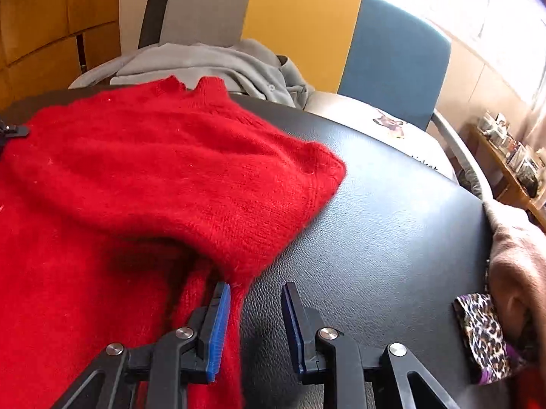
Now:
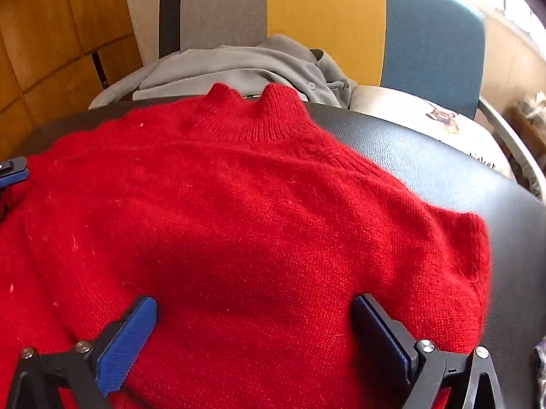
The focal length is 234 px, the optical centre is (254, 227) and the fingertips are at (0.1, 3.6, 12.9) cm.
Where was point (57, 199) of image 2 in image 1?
[40, 148]
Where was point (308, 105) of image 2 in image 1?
[257, 100]
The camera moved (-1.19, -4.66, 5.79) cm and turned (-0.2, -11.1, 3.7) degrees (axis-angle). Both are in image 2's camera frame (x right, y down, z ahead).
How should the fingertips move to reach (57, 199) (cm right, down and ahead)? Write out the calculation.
In image 1: (40, 148)
Lens distortion: too large to triangulate
Depth by eye ~ 15.4 cm
Right of the camera ~ -17.8 cm
Down from the camera ~ -2.5 cm
From the fingertips = (right, down, depth) - fingertips = (-17.8, -2.5, 15.4) - (0.1, 3.6, 12.9) = (-17.9, -6.1, 2.5) cm
If I closed now, would that point be between the fingertips? no
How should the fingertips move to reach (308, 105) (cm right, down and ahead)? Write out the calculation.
In image 1: (257, 100)
Lens distortion: too large to triangulate
Depth by eye ~ 26.0 cm
Right of the camera ~ 6.8 cm
Down from the camera ~ -15.4 cm
From the fingertips = (right, down, depth) - fingertips = (6.8, -15.4, 26.0) - (0.1, 3.6, 12.9) = (6.7, -19.0, 13.1) cm
If I closed now, would that point be between the fingertips? no
